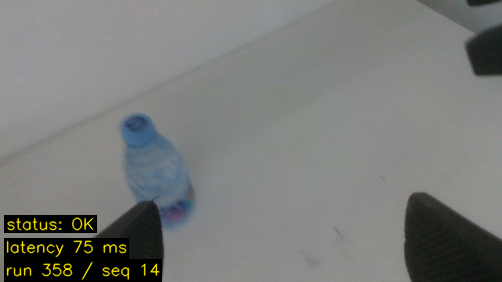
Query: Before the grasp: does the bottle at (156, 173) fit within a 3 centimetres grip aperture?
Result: Nope.
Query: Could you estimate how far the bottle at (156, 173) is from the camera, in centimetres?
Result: 42.2 centimetres.
